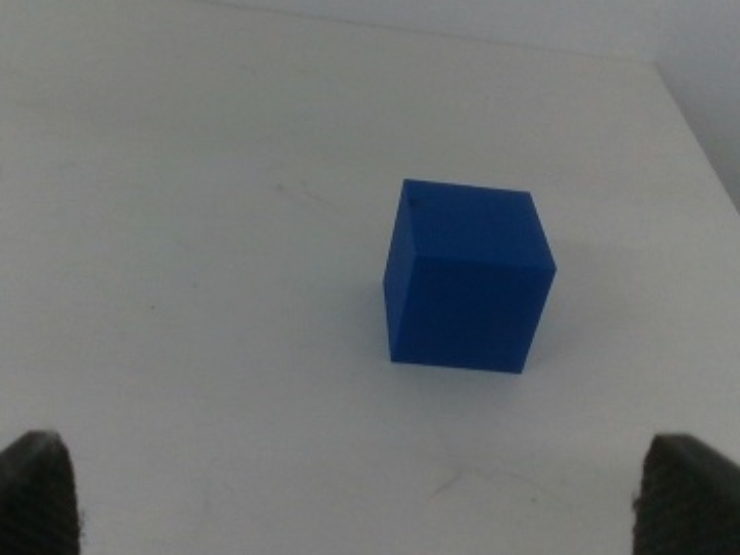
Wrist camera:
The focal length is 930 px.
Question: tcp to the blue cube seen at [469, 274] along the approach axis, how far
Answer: The blue cube seen at [469, 274]: 20.6cm.

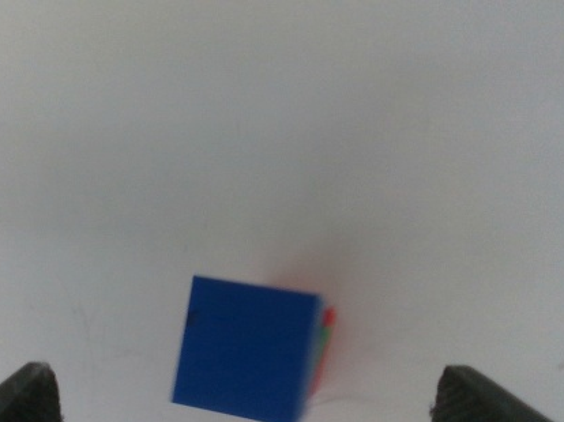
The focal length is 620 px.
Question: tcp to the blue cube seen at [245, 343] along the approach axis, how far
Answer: The blue cube seen at [245, 343]: 10.8cm.

